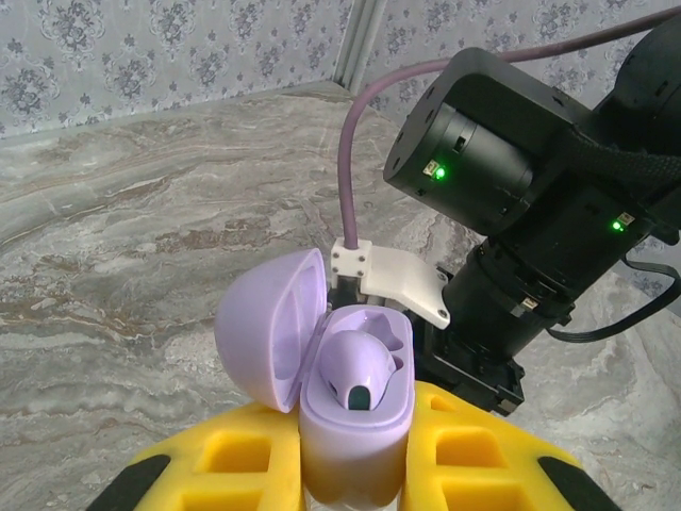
- How far is the lilac charging case at x=275, y=327 from where the picture was taken?
- ~69 mm.
- Work out how far the lilac earbud at x=358, y=366 is from the camera's viewpoint.
- ~70 mm.
- Can you estimate how wide the lilac earbud at x=358, y=366 actually is?
- ~13 mm.
